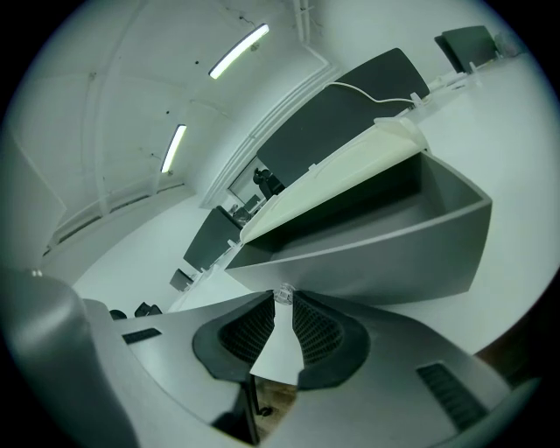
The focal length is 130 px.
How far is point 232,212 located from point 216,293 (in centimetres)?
299.5

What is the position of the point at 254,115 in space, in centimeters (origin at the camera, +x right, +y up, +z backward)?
(-68.1, 265.3, -259.4)

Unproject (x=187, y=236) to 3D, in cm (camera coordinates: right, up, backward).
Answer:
(-244.5, -27.0, -297.4)

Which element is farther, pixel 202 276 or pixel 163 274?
pixel 163 274

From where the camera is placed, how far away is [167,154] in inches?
73.36

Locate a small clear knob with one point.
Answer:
(283,294)

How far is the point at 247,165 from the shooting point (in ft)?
11.525

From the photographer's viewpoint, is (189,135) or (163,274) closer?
(163,274)

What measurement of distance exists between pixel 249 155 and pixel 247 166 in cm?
40.9

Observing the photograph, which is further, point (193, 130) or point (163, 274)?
point (193, 130)

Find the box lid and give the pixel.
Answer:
(332, 184)

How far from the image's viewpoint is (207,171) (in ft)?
11.308

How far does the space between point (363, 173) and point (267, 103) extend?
12.089 feet

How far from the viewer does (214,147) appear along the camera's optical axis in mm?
3060

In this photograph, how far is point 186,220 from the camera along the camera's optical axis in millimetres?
3168

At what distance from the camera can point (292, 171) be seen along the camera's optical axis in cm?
51.3

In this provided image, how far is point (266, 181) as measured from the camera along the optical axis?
4.847ft

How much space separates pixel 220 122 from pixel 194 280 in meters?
3.620

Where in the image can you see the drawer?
[376, 245]

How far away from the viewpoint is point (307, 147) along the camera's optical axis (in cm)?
45.0
